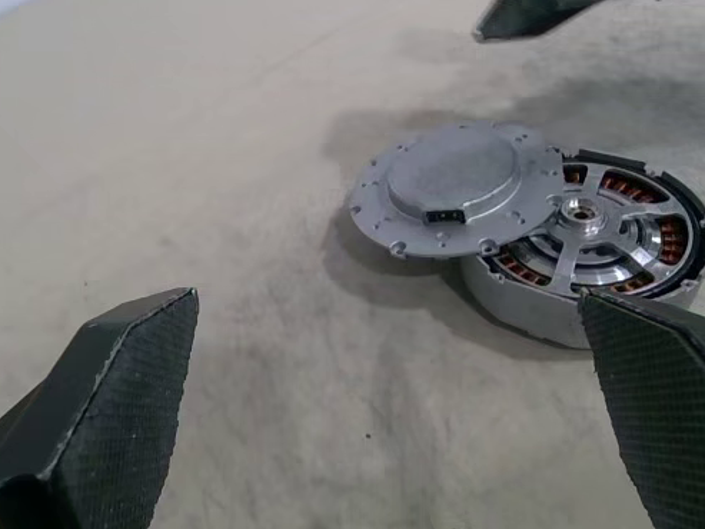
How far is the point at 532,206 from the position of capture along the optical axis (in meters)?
0.21

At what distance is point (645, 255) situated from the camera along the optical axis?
0.19 meters

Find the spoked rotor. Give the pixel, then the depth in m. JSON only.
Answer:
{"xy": [592, 218], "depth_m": 0.200}

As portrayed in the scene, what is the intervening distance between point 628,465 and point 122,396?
0.249 feet

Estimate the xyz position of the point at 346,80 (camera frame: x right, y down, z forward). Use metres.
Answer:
(-0.003, -0.124, 0.375)

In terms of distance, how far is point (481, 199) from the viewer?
0.21 meters

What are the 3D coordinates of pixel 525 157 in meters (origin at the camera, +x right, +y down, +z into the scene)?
(0.071, -0.044, 0.230)

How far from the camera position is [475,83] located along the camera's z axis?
0.35 m

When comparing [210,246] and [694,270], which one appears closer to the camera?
[694,270]

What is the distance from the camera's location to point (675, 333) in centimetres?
7.5

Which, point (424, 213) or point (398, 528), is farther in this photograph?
point (424, 213)

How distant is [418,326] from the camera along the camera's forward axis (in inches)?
8.67

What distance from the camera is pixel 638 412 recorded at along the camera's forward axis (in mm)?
84

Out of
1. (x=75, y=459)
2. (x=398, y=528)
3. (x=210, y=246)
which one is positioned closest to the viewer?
(x=75, y=459)

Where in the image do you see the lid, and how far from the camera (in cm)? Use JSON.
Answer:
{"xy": [456, 190], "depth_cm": 21.4}

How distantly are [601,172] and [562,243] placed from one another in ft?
0.14

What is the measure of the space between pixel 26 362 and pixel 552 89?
312 mm

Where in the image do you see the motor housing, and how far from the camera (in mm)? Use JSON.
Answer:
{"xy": [604, 250], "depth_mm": 198}

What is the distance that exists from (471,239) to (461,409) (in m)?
0.06

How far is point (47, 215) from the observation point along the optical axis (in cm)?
31.8
